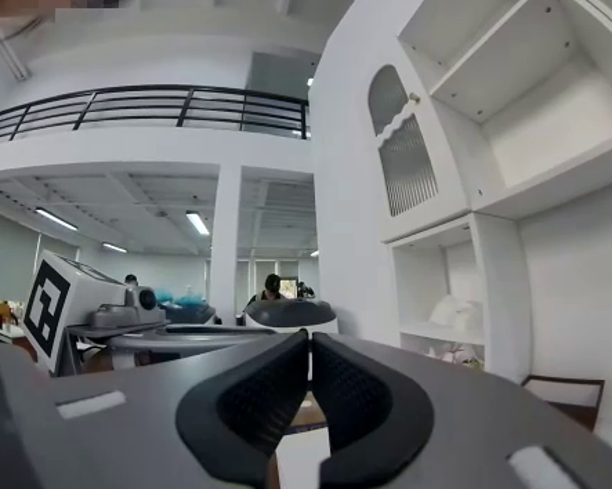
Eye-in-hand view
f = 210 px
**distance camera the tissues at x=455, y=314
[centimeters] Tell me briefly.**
Seen from the camera, the tissues at x=455, y=314 lies at a depth of 41.4 centimeters.

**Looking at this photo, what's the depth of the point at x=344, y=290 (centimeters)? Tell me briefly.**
The camera sees the point at x=344, y=290 at a depth of 146.6 centimeters.

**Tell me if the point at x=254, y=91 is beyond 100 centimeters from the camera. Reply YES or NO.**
YES

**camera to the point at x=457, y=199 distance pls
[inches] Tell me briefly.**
From where the picture was taken, the point at x=457, y=199 is about 14.2 inches away.

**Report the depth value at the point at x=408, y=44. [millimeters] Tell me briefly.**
Measured from the camera, the point at x=408, y=44 is 471 millimeters away.

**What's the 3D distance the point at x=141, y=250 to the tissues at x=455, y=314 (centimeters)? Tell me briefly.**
The straight-line distance between the point at x=141, y=250 and the tissues at x=455, y=314 is 617.8 centimeters.

